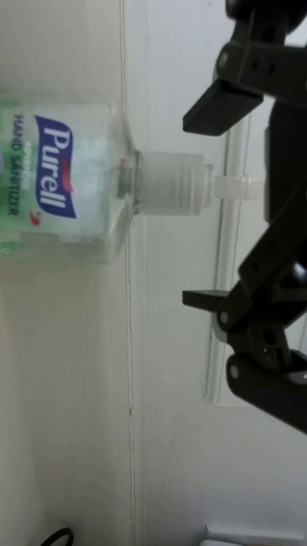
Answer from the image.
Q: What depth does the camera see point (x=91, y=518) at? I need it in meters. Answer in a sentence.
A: The depth at point (x=91, y=518) is 0.330m.
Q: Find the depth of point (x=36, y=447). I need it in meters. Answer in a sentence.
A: Seen from the camera, point (x=36, y=447) lies at a depth of 0.286m.
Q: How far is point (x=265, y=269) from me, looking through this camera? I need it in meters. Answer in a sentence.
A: The picture puts point (x=265, y=269) at a depth of 0.087m.
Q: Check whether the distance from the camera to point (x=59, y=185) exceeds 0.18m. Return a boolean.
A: false
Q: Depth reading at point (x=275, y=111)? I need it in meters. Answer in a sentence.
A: From where the picture was taken, point (x=275, y=111) is about 0.092m away.
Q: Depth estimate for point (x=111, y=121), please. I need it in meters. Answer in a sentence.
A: From the lens, point (x=111, y=121) is about 0.122m away.
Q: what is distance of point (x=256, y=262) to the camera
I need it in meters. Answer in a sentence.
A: From the lens, point (x=256, y=262) is about 0.090m away.
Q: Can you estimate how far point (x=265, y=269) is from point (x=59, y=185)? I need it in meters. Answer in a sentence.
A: Point (x=59, y=185) and point (x=265, y=269) sit about 0.079m from each other.
